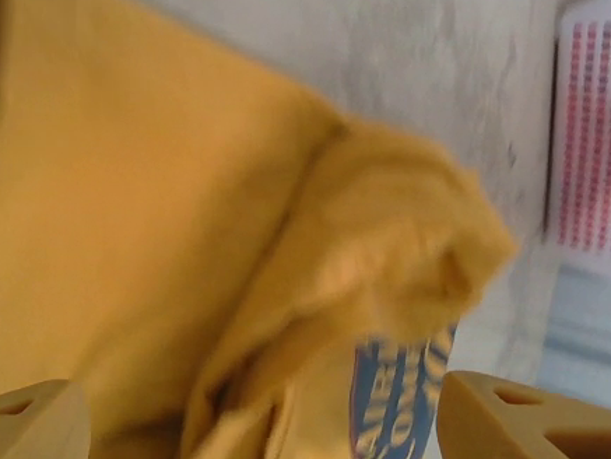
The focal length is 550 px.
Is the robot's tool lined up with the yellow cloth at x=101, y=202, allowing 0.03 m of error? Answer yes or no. No.
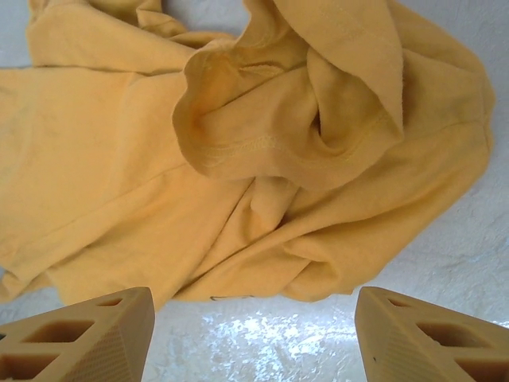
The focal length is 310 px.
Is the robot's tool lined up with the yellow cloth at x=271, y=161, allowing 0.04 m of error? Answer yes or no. Yes.
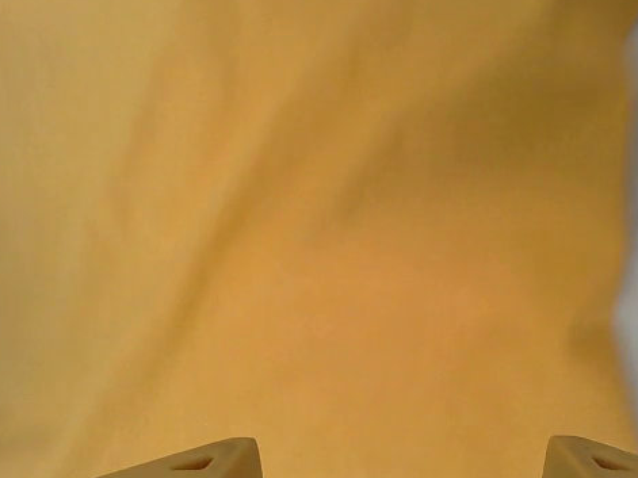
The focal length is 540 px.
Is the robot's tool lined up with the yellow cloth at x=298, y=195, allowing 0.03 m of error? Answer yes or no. No.
